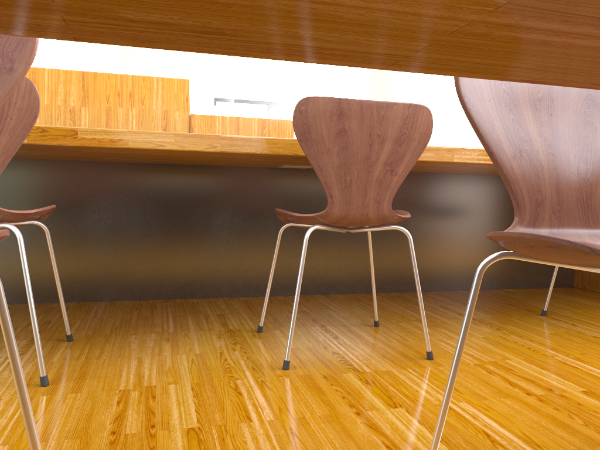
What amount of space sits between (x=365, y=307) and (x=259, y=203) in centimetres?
62

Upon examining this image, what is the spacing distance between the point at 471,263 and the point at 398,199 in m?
0.50

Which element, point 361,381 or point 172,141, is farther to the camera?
point 172,141

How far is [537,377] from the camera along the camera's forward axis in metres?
1.31

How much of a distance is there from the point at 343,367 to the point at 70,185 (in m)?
1.32

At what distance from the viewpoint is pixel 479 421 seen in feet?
3.41

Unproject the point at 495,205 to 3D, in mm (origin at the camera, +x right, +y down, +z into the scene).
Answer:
(951, -96, 2528)

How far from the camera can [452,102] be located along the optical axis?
578 centimetres

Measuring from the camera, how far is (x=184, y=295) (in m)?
2.16

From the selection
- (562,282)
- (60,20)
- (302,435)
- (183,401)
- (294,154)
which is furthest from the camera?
(562,282)

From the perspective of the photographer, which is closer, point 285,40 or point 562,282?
point 285,40

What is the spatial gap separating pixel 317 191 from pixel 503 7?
1979 millimetres

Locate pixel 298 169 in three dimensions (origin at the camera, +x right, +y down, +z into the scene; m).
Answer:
(-0.01, -0.24, 2.26)

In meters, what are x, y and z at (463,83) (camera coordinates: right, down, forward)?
(0.25, -0.22, 0.79)

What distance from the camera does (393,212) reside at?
1.42 metres

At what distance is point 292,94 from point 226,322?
5.69 m

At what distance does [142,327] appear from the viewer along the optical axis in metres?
1.69

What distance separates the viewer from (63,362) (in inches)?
52.6

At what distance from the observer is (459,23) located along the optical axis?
0.33 meters

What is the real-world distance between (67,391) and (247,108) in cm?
609

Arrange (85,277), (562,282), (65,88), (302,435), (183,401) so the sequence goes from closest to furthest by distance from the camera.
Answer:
1. (302,435)
2. (183,401)
3. (85,277)
4. (65,88)
5. (562,282)

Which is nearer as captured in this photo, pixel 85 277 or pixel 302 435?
pixel 302 435

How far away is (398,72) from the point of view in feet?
8.86
